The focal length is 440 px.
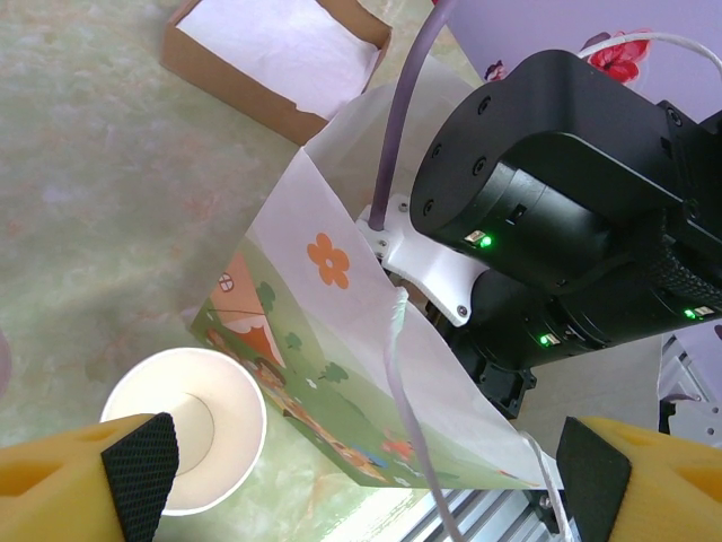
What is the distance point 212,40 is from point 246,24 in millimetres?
53

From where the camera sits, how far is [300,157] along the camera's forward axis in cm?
17.1

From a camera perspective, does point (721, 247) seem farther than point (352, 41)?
No

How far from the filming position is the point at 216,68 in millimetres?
444

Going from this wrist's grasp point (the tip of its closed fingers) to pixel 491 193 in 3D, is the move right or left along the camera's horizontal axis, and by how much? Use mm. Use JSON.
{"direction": "right", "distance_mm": 36}

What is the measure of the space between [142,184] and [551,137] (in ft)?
1.29

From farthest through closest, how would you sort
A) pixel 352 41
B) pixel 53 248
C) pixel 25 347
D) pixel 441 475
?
pixel 352 41 → pixel 53 248 → pixel 25 347 → pixel 441 475

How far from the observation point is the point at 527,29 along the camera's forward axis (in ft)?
2.33

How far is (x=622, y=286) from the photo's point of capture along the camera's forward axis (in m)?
0.16

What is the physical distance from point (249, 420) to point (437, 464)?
12.1 centimetres

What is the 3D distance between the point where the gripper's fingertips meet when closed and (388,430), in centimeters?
17.0

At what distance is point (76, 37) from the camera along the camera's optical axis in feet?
1.42

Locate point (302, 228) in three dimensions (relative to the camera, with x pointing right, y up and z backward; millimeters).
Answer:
(-25, 18, -194)

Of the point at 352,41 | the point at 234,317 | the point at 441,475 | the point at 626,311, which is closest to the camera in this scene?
the point at 626,311

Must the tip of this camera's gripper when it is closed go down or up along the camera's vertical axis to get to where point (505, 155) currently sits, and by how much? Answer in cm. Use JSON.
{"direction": "up", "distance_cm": 6.2}

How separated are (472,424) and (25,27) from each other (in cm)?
51.9

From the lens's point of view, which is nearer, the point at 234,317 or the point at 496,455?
the point at 496,455

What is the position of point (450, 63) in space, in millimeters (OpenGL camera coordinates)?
(142, 328, -700)

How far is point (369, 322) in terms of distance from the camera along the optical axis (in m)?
0.20

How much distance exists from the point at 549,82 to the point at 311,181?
0.09 m

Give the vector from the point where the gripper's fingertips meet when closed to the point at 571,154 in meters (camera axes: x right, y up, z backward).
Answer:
(0.055, 0.061, -0.021)

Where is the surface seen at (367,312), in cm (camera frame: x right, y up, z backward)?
(0.3, -1.8, -19.3)

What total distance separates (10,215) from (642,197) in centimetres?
43.0

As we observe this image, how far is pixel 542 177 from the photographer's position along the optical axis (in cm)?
12.6

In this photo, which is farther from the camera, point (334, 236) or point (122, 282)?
point (122, 282)

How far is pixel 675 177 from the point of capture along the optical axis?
0.13 meters

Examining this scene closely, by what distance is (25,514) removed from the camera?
57 millimetres
